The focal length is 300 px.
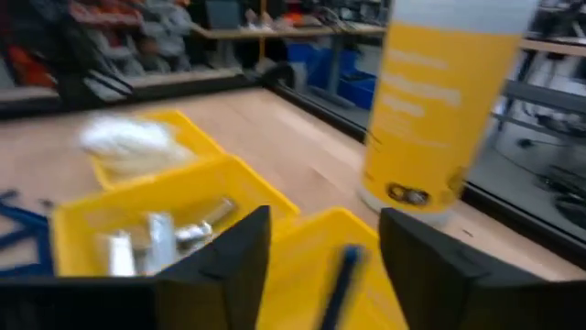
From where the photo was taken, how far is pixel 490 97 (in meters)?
0.238

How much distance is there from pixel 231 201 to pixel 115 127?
0.141m

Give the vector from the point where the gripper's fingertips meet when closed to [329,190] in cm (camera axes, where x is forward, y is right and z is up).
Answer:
(24.4, 3.1, -0.9)

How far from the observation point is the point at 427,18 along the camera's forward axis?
8.68 inches

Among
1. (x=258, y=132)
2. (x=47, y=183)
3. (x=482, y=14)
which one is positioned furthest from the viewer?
(x=258, y=132)

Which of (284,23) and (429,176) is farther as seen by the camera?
(284,23)

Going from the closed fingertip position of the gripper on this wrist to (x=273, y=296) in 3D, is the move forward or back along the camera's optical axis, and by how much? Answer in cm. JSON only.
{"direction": "forward", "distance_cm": 10.7}

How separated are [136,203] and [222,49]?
2390 millimetres

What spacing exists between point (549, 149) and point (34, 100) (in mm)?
2995

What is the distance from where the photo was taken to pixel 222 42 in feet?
7.711

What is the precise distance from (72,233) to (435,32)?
309mm

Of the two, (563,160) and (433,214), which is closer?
(433,214)

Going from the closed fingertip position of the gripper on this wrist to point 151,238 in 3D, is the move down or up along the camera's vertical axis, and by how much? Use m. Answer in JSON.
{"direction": "down", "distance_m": 0.039}

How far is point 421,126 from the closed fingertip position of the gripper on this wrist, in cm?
18.4

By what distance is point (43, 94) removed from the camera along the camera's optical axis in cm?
53.8

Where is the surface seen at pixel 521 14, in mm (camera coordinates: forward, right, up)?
(206, 159, 107)

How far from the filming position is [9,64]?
189.9 cm

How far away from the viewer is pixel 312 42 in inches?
135.22

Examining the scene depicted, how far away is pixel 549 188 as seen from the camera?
1795 millimetres

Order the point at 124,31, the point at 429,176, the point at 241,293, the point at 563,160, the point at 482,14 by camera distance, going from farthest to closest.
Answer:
the point at 563,160, the point at 124,31, the point at 429,176, the point at 482,14, the point at 241,293

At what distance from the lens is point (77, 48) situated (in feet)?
1.542

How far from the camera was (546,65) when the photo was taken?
2246 mm

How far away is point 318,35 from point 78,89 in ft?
7.643

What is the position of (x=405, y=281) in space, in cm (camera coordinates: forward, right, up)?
(8.4, 3.2, -3.3)

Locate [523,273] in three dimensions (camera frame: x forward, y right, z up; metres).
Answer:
(0.060, 0.047, -0.022)

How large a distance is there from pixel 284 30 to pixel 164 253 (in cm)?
242.1

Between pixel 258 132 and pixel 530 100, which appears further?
pixel 530 100
